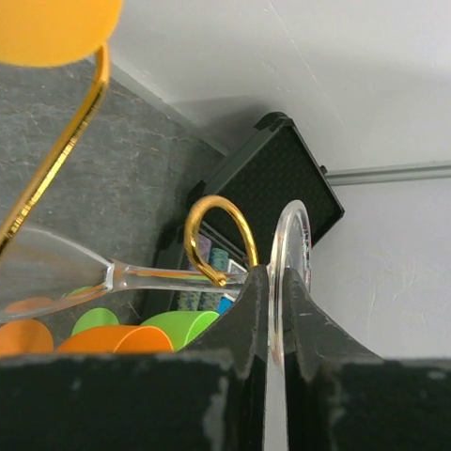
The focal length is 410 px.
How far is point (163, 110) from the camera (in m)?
0.628
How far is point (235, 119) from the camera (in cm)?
70.4
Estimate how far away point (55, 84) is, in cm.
45.8
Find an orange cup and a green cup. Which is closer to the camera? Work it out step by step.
Orange cup: at (105, 338), depth ≈ 33.4 cm
Green cup: at (183, 324), depth ≈ 41.4 cm
Depths: 33.4 < 41.4
Answer: orange cup
